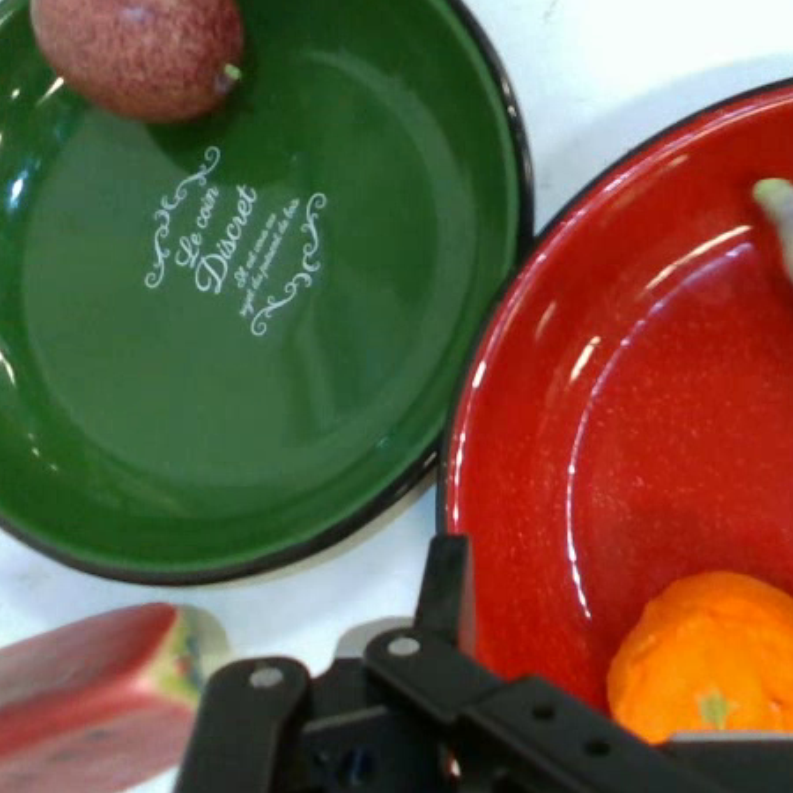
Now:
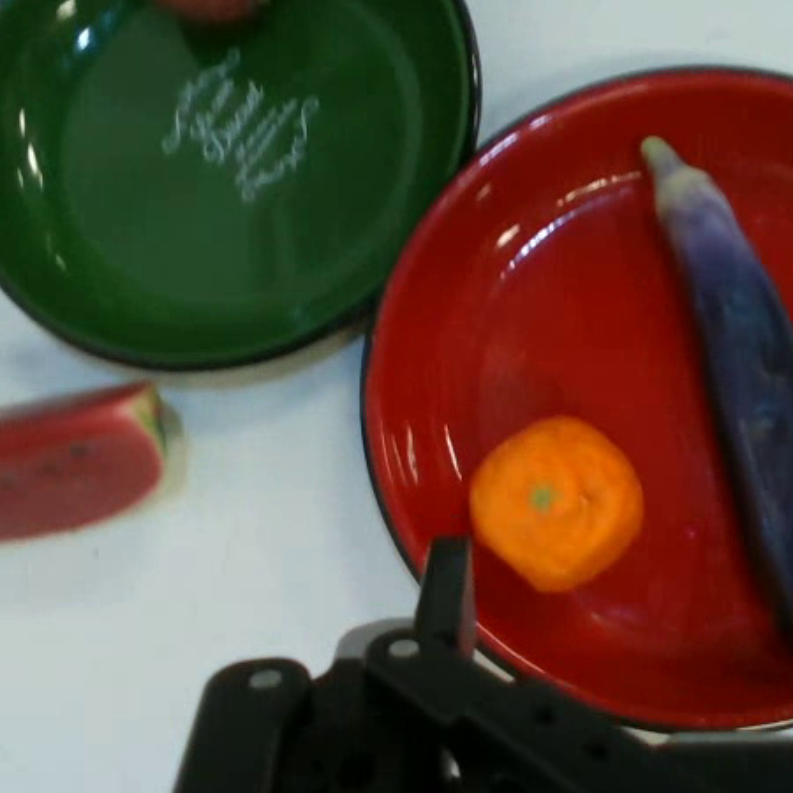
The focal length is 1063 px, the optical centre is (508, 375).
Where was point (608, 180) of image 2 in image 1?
[713, 238]
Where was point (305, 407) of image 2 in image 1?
[374, 589]
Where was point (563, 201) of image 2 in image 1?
[659, 278]
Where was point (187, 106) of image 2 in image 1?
[167, 228]
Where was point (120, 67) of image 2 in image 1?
[79, 194]
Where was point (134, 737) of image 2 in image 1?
out of view
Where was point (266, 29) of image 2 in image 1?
[247, 115]
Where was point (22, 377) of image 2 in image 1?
[25, 602]
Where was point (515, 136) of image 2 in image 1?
[586, 207]
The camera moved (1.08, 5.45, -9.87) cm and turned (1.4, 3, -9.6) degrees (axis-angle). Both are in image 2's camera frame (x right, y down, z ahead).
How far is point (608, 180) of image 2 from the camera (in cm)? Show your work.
Match in image 1: (713, 238)
Lens distortion: small
Without the rotation = (713, 238) rotated by (-1.4, -3, 9.6) degrees = (673, 296)
Parallax in y = 296 - 180 = 116 px
Pixels from centre = 296 - 375 = -79 px
Depth = (focal length * move down - pixels from centre * move ahead) / parallax = (1063 * 5.45 - (-79) * (-9.87)) / 116 = (5793.35 - 779.73) / 116 = 5013.62 / 116 = 43.2 cm
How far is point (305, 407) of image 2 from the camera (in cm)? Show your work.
Match in image 1: (374, 589)
Lens distortion: small
Without the rotation = (374, 589) rotated by (-1.4, -3, 9.6) degrees = (280, 588)
Parallax in y = 588 - 407 = 181 px
Pixels from centre = 588 - 375 = 213 px
Depth = (focal length * move down - pixels from centre * move ahead) / parallax = (1063 * 5.45 - 213 * (-9.87)) / 181 = (5793.35 - (-2102.31)) / 181 = 7895.66 / 181 = 43.6 cm
